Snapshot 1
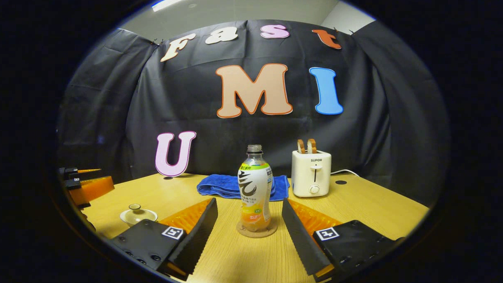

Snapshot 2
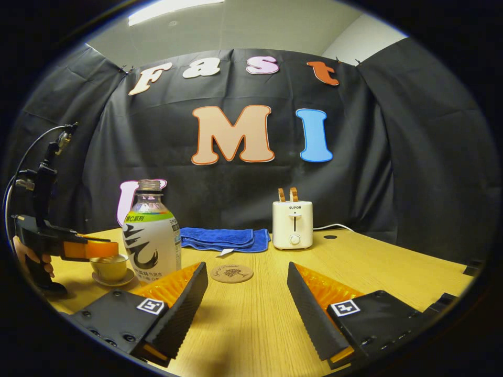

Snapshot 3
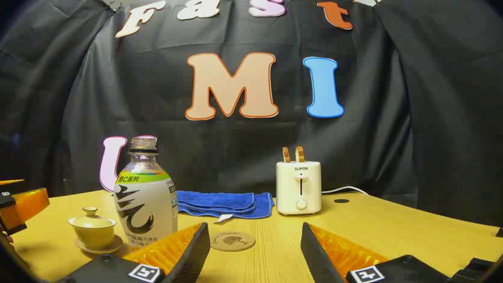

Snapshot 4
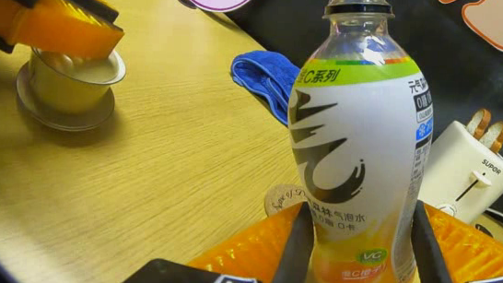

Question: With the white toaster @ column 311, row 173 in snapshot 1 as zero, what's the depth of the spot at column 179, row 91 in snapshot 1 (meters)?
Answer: 0.277 m

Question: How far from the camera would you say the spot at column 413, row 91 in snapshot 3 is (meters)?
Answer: 0.636 m

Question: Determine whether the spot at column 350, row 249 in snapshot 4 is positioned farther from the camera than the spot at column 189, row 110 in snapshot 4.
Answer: No

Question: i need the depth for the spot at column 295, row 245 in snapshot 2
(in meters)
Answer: 0.488 m

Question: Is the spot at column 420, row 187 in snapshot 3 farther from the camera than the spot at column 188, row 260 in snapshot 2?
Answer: Yes

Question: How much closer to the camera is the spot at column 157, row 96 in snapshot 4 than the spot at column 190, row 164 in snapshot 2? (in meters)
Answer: 0.395 m

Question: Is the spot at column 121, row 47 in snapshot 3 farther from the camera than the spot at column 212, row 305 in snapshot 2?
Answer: Yes

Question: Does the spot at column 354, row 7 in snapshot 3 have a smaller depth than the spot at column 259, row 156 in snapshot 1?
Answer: No

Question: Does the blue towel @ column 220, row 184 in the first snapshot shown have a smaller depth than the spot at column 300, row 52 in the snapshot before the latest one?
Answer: Yes

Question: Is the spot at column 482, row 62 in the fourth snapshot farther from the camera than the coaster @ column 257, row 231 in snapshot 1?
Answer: Yes

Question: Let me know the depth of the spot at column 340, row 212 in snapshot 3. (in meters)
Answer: 0.487 m

